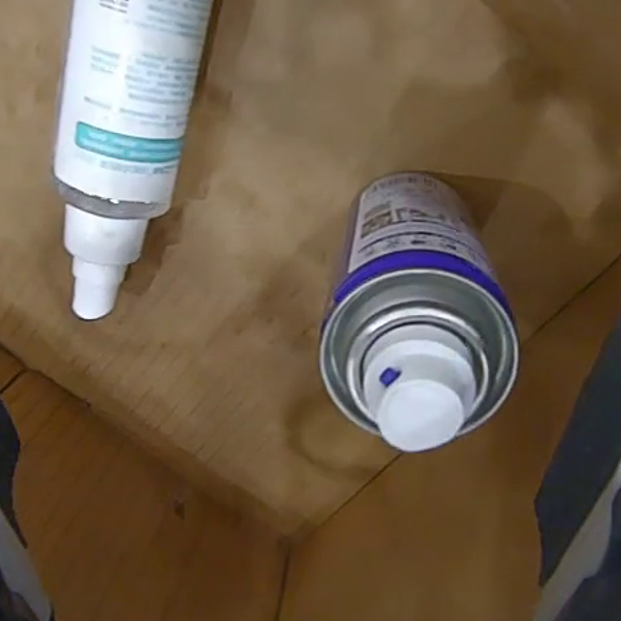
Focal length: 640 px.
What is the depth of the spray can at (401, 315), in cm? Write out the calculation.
Actual size ≈ 4.2 cm
Edge pixels: (319, 351), (493, 275)
Apparent size = √((493 − 319)² + (351 − 275)²) = 190 px
Distance = focal length × actual size / apparent size = 640 × 4.2 / 190 = 14.1 cm
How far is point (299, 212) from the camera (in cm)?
23.0
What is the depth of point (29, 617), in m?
0.07
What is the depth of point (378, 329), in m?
0.14
